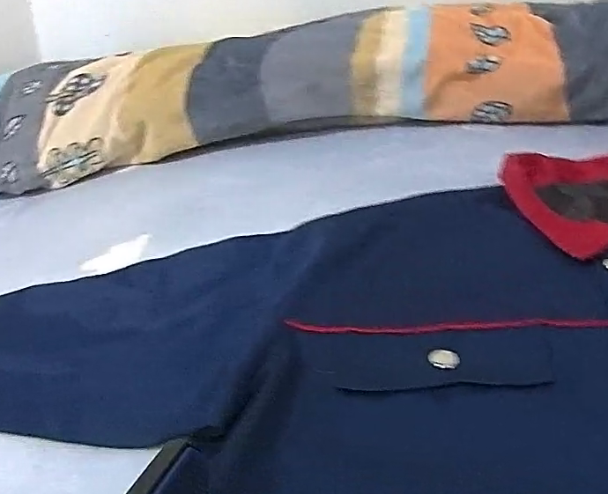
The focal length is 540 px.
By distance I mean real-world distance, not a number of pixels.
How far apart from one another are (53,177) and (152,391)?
1.841 feet

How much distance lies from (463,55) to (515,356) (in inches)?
17.14

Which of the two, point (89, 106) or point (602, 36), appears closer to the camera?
point (602, 36)

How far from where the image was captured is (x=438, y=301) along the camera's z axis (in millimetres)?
334

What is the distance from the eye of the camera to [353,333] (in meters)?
0.327

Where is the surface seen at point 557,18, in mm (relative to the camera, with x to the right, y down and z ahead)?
(309, -306, 600)

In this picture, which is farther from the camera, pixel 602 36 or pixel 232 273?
pixel 602 36

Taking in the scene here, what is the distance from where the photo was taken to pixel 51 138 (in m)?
0.753

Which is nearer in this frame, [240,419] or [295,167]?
[240,419]

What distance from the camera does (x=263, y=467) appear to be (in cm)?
25.9

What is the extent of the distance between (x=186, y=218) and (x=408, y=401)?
1.189 ft

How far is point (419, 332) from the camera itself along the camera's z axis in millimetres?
314

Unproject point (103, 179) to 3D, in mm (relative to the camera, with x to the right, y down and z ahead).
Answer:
(-301, -102, 762)

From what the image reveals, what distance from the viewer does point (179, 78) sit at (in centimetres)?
70.3

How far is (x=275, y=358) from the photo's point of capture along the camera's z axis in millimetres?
318

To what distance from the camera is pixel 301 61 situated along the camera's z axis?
0.645 metres

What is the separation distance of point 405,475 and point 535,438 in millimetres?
67

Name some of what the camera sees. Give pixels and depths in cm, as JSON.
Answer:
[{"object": "red collar", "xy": [607, 206], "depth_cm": 38.7}, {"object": "navy work shirt", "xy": [488, 475], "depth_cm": 22.3}, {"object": "rolled patchwork quilt", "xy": [444, 78], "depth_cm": 60.0}]
